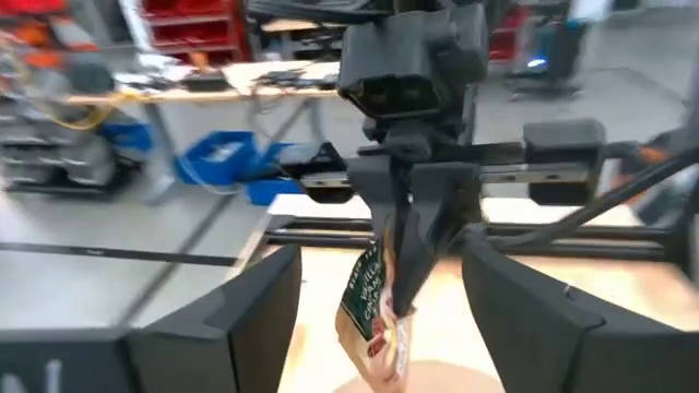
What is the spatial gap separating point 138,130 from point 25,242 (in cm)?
135.8

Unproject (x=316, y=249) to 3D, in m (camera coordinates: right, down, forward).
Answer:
(-0.072, 0.099, 0.701)

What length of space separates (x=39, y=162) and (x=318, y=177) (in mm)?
3221

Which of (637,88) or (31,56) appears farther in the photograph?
(637,88)

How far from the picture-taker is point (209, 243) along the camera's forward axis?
212.8cm

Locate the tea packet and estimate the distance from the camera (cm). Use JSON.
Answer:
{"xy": [371, 312], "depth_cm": 16.4}

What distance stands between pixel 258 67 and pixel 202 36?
2.758 metres

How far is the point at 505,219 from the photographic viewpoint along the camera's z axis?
0.705 meters

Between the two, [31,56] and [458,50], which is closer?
[458,50]

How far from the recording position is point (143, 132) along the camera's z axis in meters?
3.321

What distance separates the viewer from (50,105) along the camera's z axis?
2.193 meters

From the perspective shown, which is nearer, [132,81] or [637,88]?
[132,81]

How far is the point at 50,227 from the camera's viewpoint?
2.419 metres

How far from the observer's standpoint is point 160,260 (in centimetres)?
203.7

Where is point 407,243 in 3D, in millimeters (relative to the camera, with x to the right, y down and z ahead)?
(29, 23, 183)

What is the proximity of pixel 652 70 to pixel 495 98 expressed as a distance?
1.872 m

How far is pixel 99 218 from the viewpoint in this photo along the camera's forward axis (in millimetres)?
2466

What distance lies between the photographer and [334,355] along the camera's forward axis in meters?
0.505
